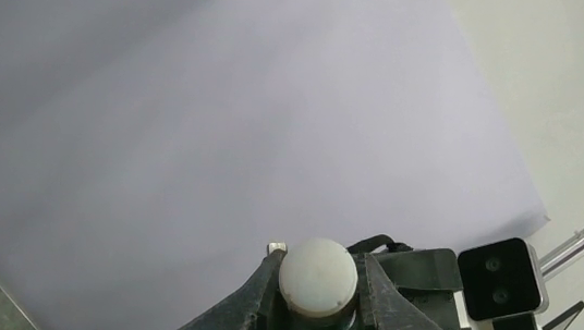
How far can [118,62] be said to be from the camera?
0.797 metres

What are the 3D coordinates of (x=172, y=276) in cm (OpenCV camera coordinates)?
(-20.1, 19.1, 81.7)

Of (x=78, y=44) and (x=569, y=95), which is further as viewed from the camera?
(x=569, y=95)

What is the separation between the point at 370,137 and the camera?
2.757 ft

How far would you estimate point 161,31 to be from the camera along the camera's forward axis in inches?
31.45

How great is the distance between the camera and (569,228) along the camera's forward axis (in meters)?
0.967

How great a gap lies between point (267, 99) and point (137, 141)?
0.726ft

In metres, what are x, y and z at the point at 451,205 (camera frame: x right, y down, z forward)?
(0.304, 0.076, 0.865)

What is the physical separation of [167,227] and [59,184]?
0.587ft

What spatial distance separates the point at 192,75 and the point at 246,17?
0.131 metres

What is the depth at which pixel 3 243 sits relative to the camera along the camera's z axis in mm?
797

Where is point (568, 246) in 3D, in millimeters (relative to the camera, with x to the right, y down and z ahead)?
(510, 149, 806)

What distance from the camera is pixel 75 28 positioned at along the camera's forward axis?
0.791 meters

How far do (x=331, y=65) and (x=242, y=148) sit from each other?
0.687ft

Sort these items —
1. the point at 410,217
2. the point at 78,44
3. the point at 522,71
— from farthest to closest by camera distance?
the point at 522,71, the point at 410,217, the point at 78,44

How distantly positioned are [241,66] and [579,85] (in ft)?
2.301

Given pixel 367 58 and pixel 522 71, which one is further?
pixel 522 71

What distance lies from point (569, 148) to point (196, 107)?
768 millimetres

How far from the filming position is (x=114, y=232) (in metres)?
0.807

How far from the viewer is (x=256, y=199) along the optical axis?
823 mm

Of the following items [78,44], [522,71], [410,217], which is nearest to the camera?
[78,44]

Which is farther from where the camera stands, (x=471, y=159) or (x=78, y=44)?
(x=471, y=159)

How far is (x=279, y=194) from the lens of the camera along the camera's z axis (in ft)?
2.713
